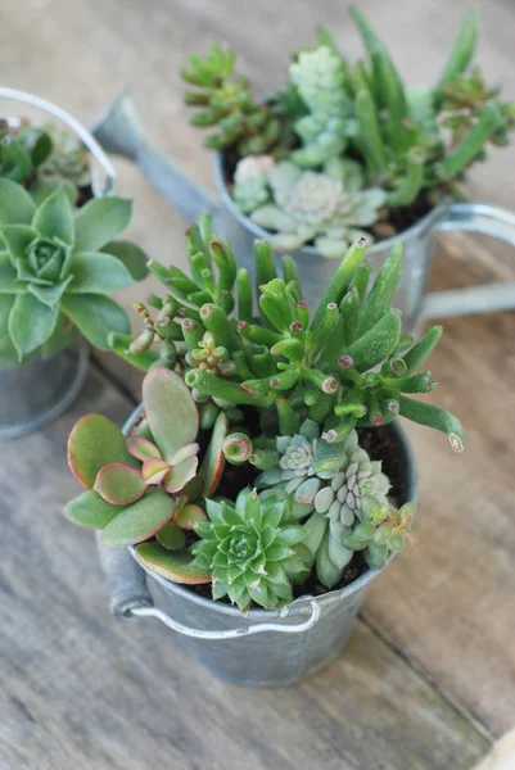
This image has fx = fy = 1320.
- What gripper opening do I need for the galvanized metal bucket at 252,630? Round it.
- about 12 centimetres
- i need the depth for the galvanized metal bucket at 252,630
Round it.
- about 49 centimetres
